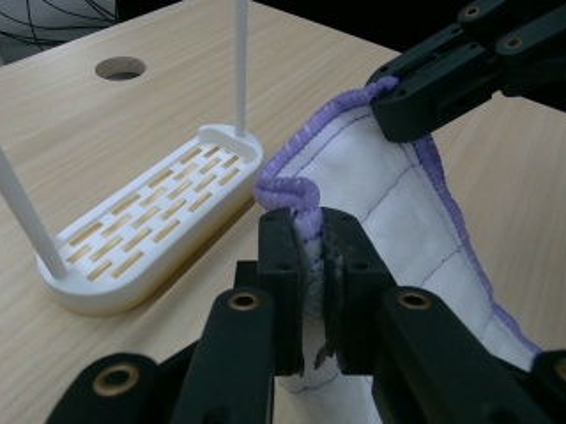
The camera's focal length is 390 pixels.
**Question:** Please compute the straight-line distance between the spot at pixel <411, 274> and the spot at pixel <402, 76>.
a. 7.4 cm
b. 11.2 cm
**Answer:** a

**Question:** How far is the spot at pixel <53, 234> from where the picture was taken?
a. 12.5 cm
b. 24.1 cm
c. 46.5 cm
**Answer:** b

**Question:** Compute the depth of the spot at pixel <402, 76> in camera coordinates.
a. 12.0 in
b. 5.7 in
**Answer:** b

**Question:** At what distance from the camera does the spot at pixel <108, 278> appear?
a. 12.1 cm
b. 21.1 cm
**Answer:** b

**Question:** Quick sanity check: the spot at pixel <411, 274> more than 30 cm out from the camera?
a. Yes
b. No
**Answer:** b

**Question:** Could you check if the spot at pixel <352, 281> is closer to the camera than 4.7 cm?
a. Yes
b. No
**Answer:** b

